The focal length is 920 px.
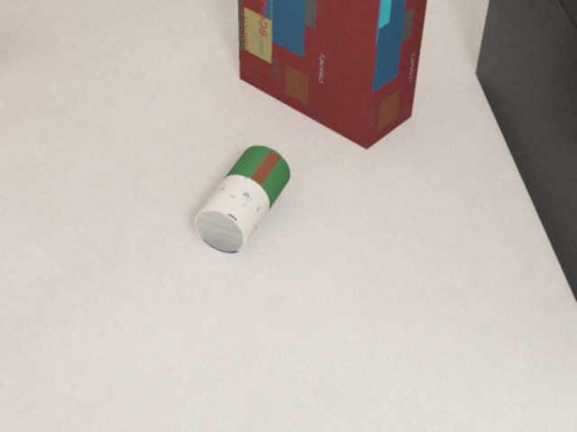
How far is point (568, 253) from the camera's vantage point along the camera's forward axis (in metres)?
0.410

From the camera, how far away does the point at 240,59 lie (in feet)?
1.681

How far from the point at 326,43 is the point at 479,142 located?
0.321 feet

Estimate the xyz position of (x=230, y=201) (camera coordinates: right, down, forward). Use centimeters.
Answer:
(-2.6, -0.7, 41.1)

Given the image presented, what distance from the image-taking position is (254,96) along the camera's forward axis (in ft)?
1.678

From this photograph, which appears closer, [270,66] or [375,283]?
[375,283]

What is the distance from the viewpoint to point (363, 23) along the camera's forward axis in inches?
17.04

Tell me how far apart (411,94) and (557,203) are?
0.106 metres

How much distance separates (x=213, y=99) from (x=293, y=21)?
0.231 ft

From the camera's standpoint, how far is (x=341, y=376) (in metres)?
0.374

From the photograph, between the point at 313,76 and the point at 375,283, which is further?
the point at 313,76

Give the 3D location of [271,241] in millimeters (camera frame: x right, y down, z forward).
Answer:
(-8, 12, 429)

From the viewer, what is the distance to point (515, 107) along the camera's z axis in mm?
466

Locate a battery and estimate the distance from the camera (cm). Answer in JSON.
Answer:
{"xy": [242, 199], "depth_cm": 41.4}

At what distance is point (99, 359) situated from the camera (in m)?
0.378

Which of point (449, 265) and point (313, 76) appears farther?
point (313, 76)

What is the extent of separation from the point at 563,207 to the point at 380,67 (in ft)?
0.360

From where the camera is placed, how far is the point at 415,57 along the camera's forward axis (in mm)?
469
